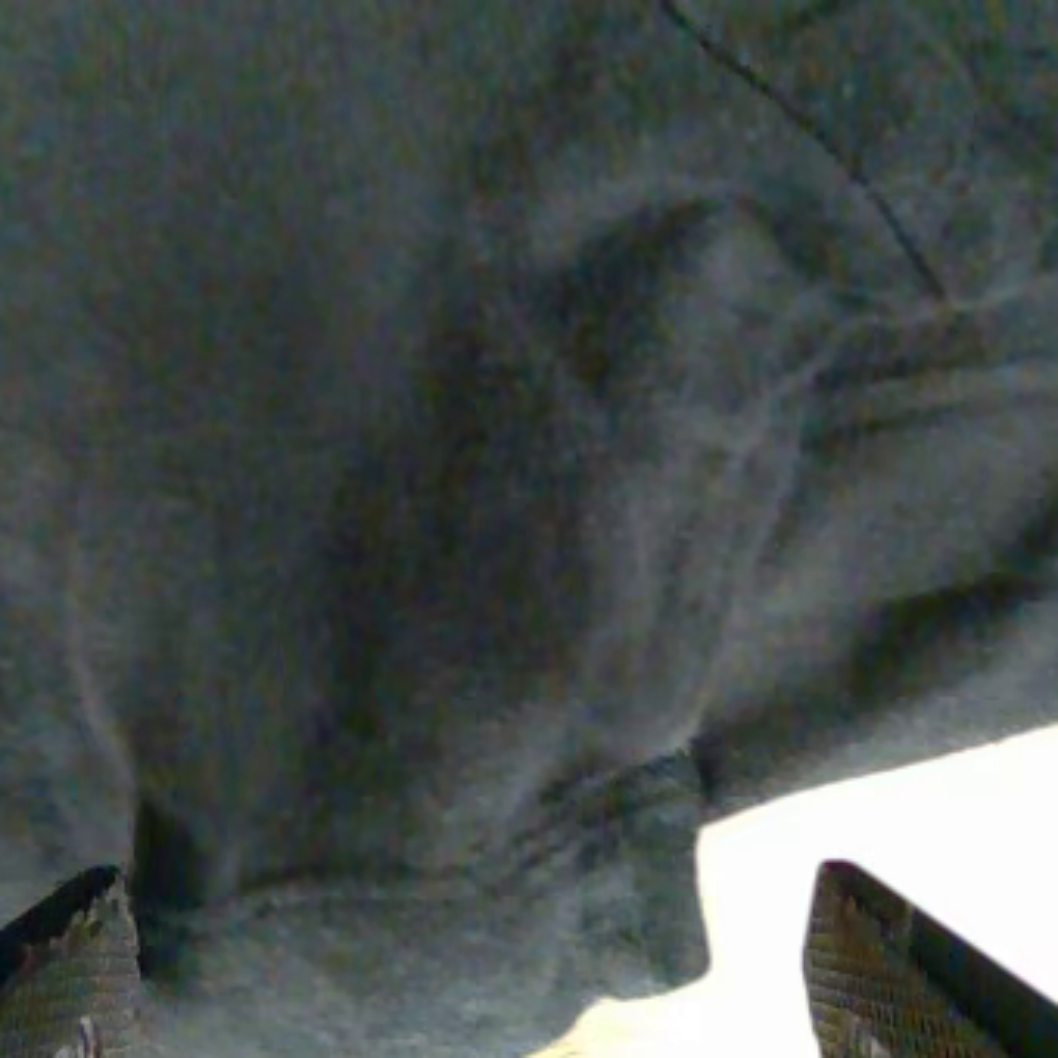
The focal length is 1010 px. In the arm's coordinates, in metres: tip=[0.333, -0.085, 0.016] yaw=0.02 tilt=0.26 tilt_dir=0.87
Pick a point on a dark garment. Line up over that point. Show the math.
Dark garment: at (294, 452)
Spot straight below the gripper: (440, 807)
Offset right in the picture ≈ -0.015 m
Offset up in the picture ≈ 0.040 m
Picture right, in the arm's axes = (cos(yaw), sin(yaw)) = (cos(0.02), sin(0.02)) = (1.000, 0.020)
Picture up, in the arm's axes = (-sin(yaw), cos(yaw)) = (-0.020, 1.000)
Move = offset right × picture right + offset up × picture up = -0.015 × (1.000, 0.020) + 0.040 × (-0.020, 1.000) = (-0.016, 0.040) m
Target = tip + move = (0.333, -0.085) + (-0.016, 0.040) = (0.317, -0.045) m
Distance to move = √((-0.016)² + 0.040²) = 0.043 m
Lined up before moving (within 0.02 m)? 0.043 ≥ 0.02, so no
